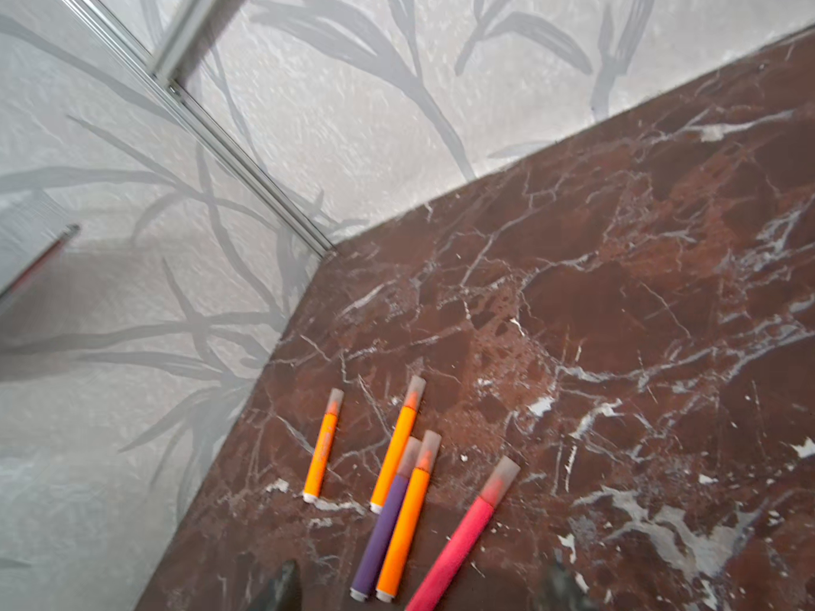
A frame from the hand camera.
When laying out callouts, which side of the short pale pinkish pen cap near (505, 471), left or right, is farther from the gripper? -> Right.
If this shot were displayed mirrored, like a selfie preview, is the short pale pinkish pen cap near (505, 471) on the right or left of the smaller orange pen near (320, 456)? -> Left.
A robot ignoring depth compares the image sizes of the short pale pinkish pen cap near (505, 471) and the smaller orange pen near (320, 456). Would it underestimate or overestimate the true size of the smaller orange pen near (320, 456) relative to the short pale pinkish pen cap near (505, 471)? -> Underestimate.
